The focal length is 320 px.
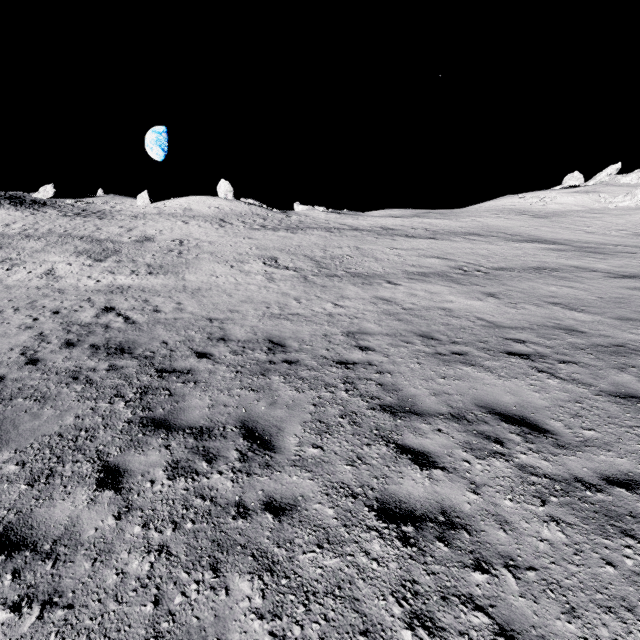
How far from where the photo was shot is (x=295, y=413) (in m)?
5.51

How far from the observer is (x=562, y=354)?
7.58 metres

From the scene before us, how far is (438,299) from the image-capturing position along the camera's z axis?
1273 cm

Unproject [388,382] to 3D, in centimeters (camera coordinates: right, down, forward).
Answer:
(139, 127, 650)

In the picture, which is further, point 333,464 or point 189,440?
point 189,440

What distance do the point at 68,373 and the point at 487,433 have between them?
28.1ft

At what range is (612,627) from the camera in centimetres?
251

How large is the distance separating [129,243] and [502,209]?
53.6m

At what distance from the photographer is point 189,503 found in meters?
3.76

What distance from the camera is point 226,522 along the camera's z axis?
3.50 m

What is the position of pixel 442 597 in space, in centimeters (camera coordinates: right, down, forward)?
(105, 238, 275)

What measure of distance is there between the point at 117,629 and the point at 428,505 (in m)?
3.09

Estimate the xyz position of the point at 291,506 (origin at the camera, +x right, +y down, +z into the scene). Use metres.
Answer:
(-0.33, 2.14, 3.68)

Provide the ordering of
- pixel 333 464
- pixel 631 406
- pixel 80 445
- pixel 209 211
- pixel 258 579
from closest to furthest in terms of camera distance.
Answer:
pixel 258 579
pixel 333 464
pixel 80 445
pixel 631 406
pixel 209 211

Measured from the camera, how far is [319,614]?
2.65m

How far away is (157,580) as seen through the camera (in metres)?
2.94

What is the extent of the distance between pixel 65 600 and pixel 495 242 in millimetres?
30444

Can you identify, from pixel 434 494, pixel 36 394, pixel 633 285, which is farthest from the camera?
pixel 633 285

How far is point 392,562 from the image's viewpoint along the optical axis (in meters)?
3.04

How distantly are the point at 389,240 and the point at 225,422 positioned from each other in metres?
24.4

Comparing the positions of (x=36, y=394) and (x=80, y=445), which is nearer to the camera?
(x=80, y=445)

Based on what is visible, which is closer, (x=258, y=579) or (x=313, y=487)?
(x=258, y=579)

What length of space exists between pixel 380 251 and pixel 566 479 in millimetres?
20223
